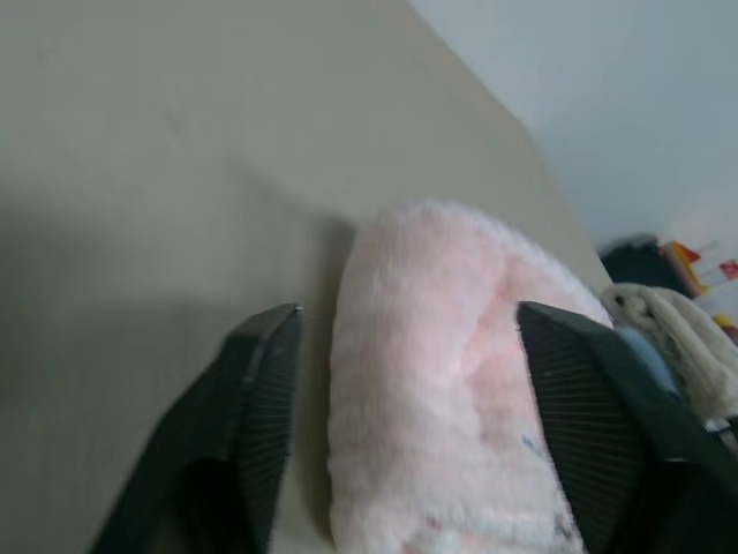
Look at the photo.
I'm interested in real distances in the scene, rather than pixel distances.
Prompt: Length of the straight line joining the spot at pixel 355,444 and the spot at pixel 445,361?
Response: 42 mm

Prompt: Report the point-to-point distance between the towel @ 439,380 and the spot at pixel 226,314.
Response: 70 mm

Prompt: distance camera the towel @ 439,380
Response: 147 mm

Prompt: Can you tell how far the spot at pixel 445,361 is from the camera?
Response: 152 mm

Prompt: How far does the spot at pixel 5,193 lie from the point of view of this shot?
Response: 108 mm

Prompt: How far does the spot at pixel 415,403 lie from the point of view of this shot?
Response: 134 mm

